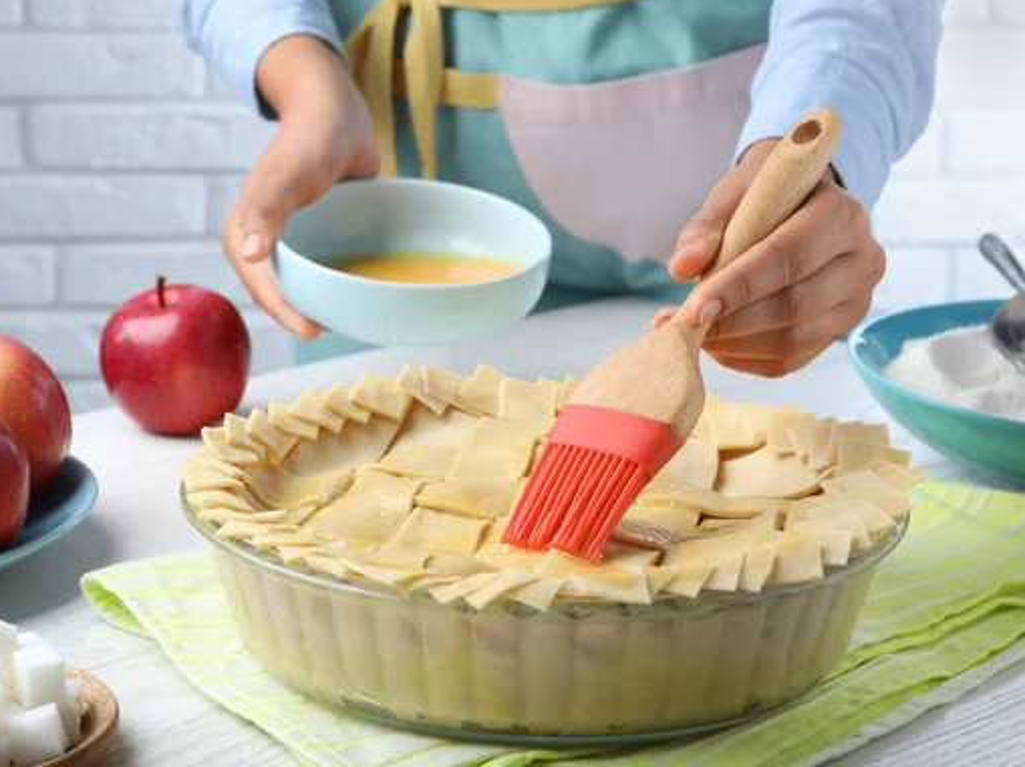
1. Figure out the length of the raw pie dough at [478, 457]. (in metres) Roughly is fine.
0.29 m.
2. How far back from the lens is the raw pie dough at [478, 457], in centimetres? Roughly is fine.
101 cm.
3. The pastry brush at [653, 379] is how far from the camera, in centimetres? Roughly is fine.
92 cm.
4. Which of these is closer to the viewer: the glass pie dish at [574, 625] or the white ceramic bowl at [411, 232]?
The glass pie dish.
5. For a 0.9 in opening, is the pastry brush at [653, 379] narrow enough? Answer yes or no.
No.
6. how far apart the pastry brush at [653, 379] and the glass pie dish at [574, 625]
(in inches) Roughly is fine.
5 in.
